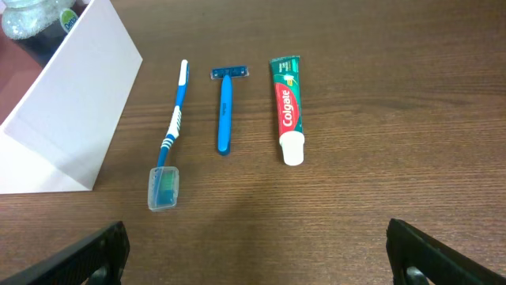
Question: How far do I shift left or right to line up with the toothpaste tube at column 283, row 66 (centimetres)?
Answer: right by 3.5 cm

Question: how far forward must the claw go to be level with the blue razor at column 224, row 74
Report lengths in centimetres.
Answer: 23.3 cm

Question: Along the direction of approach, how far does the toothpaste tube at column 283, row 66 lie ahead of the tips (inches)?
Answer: 8.7 in

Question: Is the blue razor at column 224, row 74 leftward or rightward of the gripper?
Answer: left

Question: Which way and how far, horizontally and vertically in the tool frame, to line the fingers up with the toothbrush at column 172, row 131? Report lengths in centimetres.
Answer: left by 7.7 cm and down by 2.4 cm

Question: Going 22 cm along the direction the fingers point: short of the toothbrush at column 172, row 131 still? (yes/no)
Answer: no

